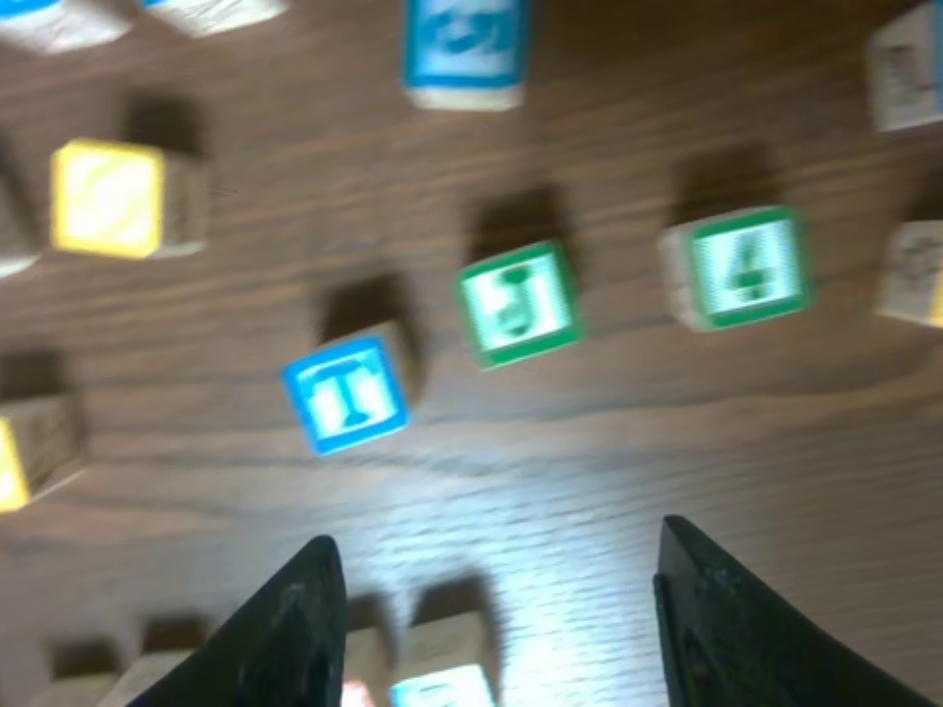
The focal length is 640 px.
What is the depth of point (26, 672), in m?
0.253
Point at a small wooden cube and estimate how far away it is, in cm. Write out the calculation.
Location: (128, 187)
Edge pixels: (130, 144), (130, 258)
Size in the image = 258 - 144 = 114 px
Physical size ~ 3.3 cm
Depth = focal length * physical size / size in the image = 640 * 3.3 / 114 = 18.5 cm
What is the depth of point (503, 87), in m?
0.174
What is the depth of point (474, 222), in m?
0.211
